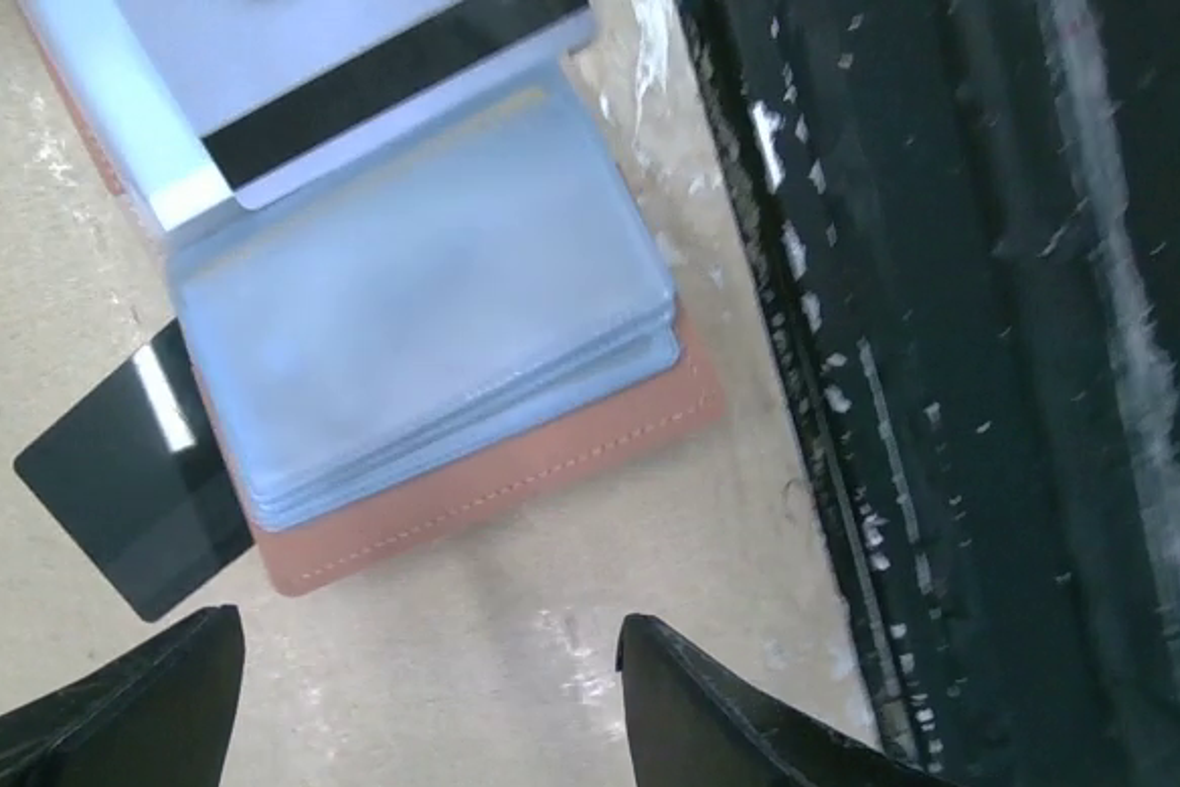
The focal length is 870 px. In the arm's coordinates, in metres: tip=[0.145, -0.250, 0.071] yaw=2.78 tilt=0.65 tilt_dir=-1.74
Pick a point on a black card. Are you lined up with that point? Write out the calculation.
Black card: pixel (124, 474)
Where the gripper would land if it went straight down: (477, 538)
Gap right in the image ≈ -0.088 m
Gap up in the image ≈ 0.014 m
Image right, in the arm's axes = (cos(yaw), sin(yaw)) = (cos(2.78), sin(2.78)) = (-0.935, 0.354)
Image up, in the arm's axes = (-sin(yaw), cos(yaw)) = (-0.354, -0.935)
Move = gap right * image right + gap up * image up = -0.088 * (-0.935, 0.354) + 0.014 * (-0.354, -0.935) = (0.077, -0.044) m
Goal = tip + move = (0.145, -0.250) + (0.077, -0.044) = (0.222, -0.294) m
Length of the move = sqrt(0.077^2 + (-0.044)^2) = 0.089 m
Lined up (within 0.02 m)? 0.089 >= 0.02, so no
